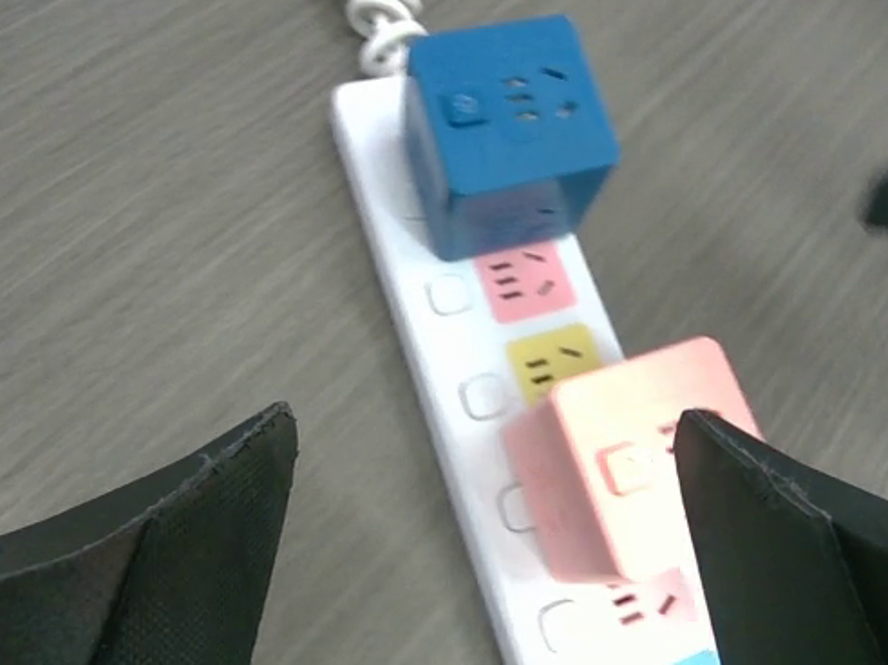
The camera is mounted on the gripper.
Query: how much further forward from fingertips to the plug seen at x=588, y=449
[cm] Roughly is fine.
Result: 2
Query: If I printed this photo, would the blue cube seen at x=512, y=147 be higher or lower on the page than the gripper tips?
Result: Higher
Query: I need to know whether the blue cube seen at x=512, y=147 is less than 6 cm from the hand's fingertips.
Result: No
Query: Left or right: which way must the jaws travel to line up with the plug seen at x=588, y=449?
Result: right
